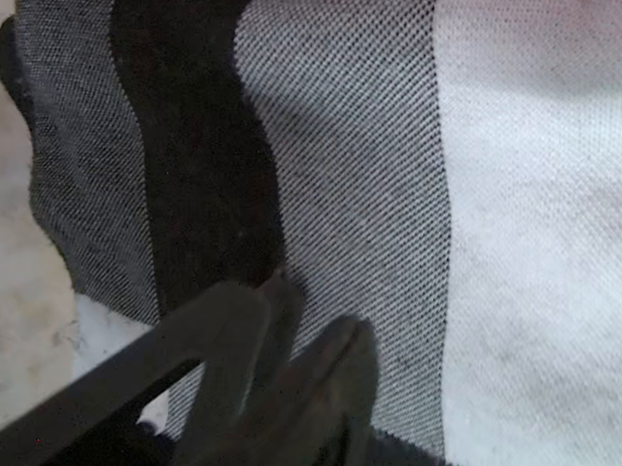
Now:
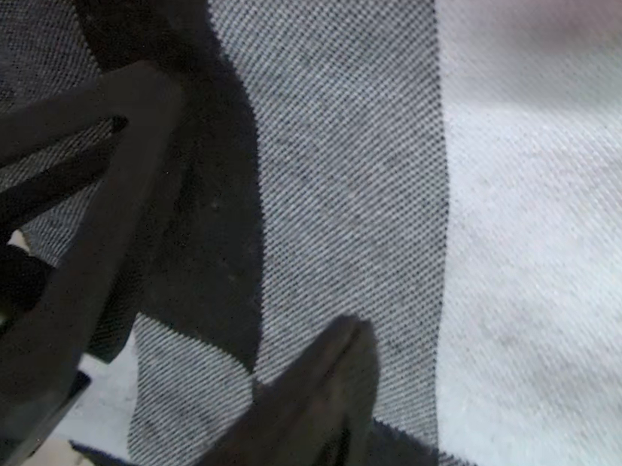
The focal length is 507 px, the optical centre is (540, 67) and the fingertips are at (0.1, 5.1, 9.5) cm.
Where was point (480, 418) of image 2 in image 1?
[482, 430]
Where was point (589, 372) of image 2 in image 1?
[581, 386]
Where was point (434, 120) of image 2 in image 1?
[435, 153]
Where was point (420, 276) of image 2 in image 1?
[426, 297]
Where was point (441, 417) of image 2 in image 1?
[447, 429]
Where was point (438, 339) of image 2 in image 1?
[443, 356]
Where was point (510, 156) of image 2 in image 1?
[504, 185]
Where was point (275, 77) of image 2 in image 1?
[292, 116]
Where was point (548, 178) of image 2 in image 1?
[539, 206]
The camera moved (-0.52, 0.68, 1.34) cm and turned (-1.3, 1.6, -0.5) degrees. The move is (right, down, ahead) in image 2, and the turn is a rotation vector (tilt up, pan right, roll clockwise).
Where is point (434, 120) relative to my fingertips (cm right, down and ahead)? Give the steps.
In image 1: (435, 153)
Lens distortion: small, but non-square pixels can throw off triangulation
Depth by eye ≈ 13.9 cm
Right of the camera ≈ -2.9 cm
Down from the camera ≈ 1.3 cm
Offset = (right, down, depth) − fingertips = (-2.9, 1.3, 13.9) − (0.1, 5.1, 9.5) = (-3.0, -3.8, 4.4) cm
Would the fingertips close on that exact spot? no
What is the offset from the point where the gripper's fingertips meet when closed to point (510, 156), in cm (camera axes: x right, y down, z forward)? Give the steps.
In image 1: (504, 185)
Lens distortion: small, but non-square pixels can throw off triangulation
Depth by eye ≈ 13.6 cm
Right of the camera ≈ -0.8 cm
Down from the camera ≈ 2.2 cm
Offset = (right, down, depth) − fingertips = (-0.8, 2.2, 13.6) − (0.1, 5.1, 9.5) = (-0.9, -2.9, 4.1) cm
Would the fingertips close on that exact spot? no
